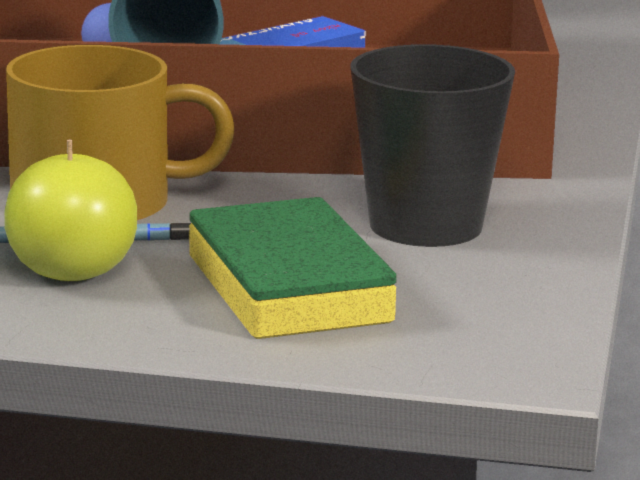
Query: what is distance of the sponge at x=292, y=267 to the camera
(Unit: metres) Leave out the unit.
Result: 1.072
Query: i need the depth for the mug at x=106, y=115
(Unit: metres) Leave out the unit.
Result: 1.168
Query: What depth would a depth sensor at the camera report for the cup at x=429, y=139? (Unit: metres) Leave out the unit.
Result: 1.140
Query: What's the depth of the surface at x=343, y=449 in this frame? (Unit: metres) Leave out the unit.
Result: 2.909
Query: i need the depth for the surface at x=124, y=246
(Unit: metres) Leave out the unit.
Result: 1.105
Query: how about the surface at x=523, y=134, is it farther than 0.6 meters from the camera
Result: Yes.
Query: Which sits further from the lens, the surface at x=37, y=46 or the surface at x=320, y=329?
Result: surface at x=37, y=46
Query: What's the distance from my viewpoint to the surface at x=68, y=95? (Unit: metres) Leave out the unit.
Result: 1.162
